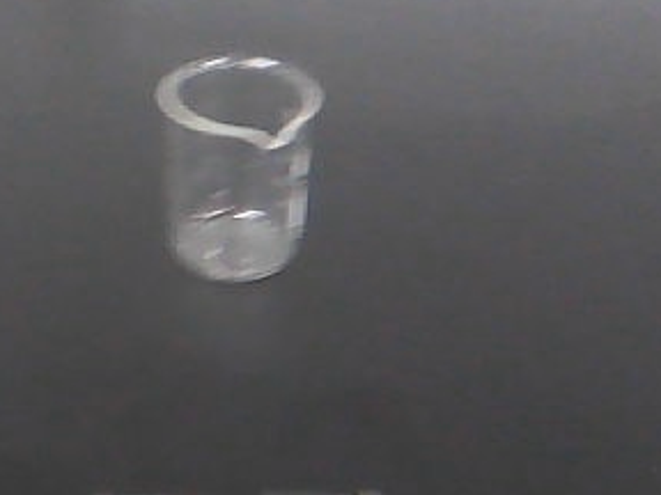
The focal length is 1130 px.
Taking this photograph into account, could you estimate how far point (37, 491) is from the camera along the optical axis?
1.440 ft

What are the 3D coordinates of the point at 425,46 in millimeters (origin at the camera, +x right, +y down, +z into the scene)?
(66, -140, 803)

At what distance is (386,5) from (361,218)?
0.953ft

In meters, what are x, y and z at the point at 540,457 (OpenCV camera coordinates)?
(0.088, 0.088, 0.483)

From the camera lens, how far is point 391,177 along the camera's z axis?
65.6cm

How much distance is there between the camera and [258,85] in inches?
21.95

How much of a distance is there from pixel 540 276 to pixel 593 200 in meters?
0.088

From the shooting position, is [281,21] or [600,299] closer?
[600,299]

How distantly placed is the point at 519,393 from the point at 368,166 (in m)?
0.197

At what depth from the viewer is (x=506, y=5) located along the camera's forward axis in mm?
872

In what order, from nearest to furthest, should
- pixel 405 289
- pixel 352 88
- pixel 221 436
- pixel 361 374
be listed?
1. pixel 221 436
2. pixel 361 374
3. pixel 405 289
4. pixel 352 88

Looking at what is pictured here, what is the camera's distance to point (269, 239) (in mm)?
547

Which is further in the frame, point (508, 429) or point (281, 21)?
point (281, 21)

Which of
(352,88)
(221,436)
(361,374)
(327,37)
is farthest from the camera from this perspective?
(327,37)

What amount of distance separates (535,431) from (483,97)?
0.310m

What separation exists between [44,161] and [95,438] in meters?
0.222

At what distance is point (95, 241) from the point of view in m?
0.575

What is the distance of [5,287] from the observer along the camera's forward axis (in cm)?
53.8

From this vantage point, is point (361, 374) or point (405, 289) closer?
point (361, 374)

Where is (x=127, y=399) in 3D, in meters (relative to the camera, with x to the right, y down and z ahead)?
(-0.088, 0.066, 0.485)

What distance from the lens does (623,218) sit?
64.2cm

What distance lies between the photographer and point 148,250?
573 mm

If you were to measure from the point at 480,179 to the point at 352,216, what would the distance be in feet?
0.293
